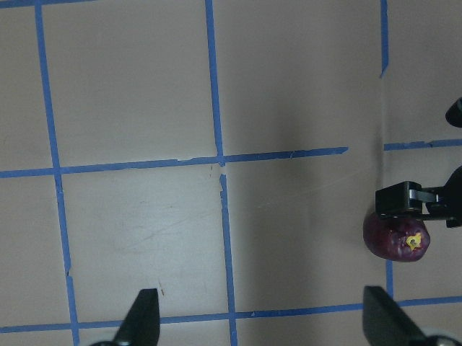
* **the maroon apple side relative to gripper (left/right):** right
* **jaw tips to the maroon apple forward along the gripper's pointing direction (centimeters):** 26.2
